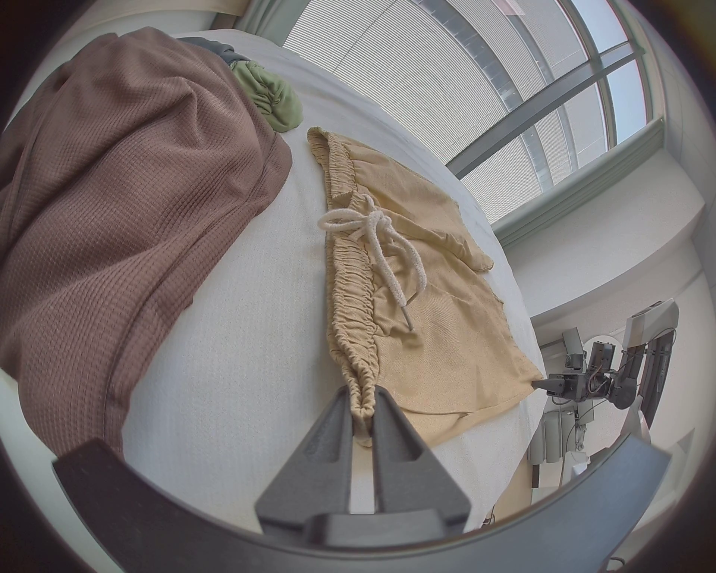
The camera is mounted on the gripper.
estimated 3D distance, point <406, 148> to point <454, 321>: 0.552 metres
point <285, 228> compared to point <454, 321>, nearer: point <285, 228>
point <188, 275> camera distance: 0.075 metres
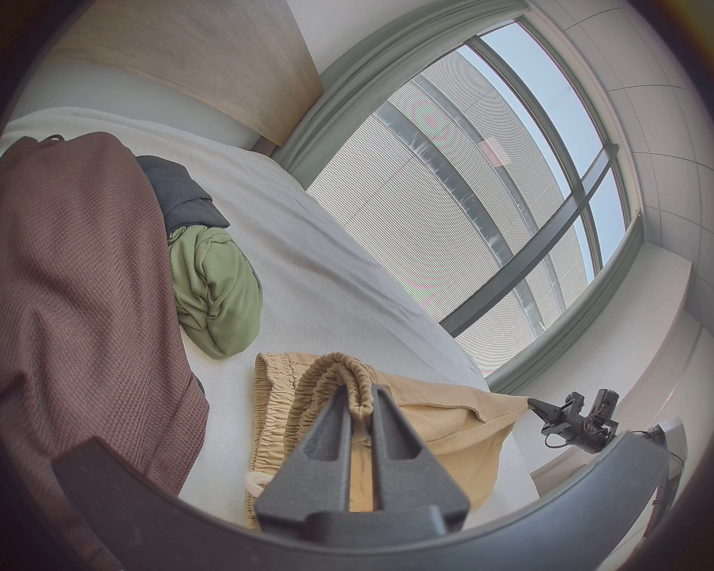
estimated 3D distance, point <264, 194> to point <394, 226>: 0.842 metres
point <470, 204> compared to point <337, 142>, nearer: point <337, 142>
point <440, 202> camera distance: 1.061 metres
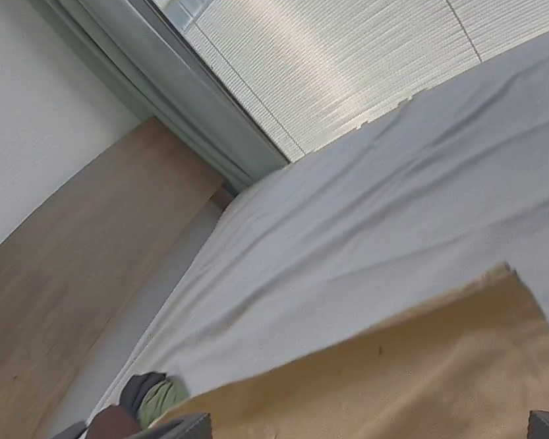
estimated 3D distance, point <102, 238> to point <240, 386>: 0.904 metres
point <229, 88> compared to point <475, 244>, nearer: point <475, 244>
point <124, 40> camera distance: 1.137 metres
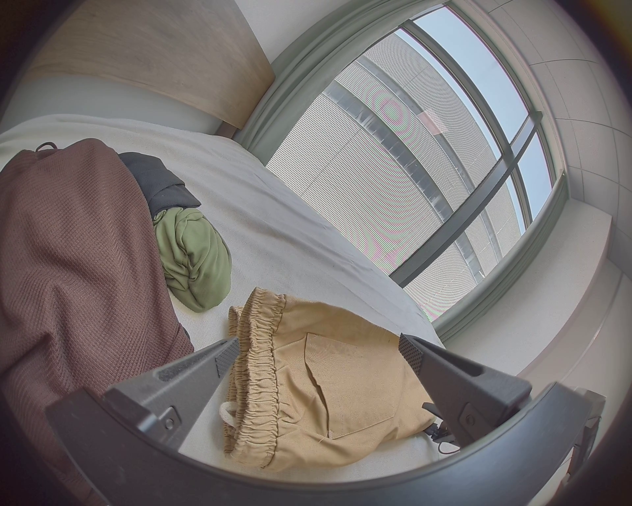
estimated 3D distance, point <413, 197> to point <431, 229>: 0.332 metres
point <334, 369> compared to point <431, 229>, nearer: point <334, 369>
point <413, 197> camera distance: 1.131 metres
